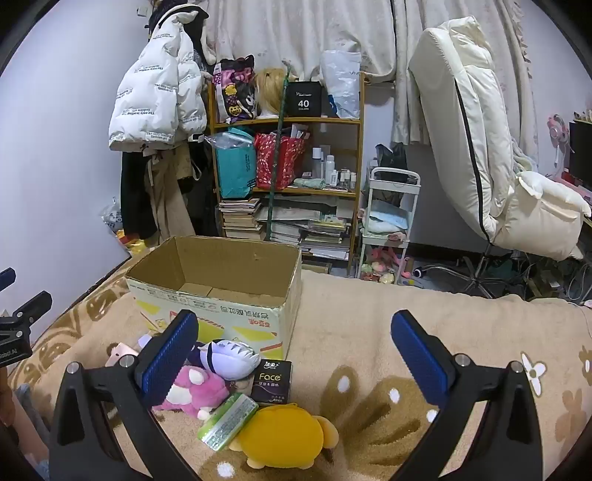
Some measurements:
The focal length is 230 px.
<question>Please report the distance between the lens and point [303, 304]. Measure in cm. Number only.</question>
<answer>40.4</answer>
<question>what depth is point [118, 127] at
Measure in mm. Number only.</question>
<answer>555</answer>
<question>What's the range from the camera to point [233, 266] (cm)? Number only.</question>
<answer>39.4</answer>
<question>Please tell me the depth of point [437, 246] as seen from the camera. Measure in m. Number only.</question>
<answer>1.230</answer>
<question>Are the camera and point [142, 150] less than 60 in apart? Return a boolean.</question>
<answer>True</answer>
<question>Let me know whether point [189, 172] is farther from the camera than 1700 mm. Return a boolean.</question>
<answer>False</answer>
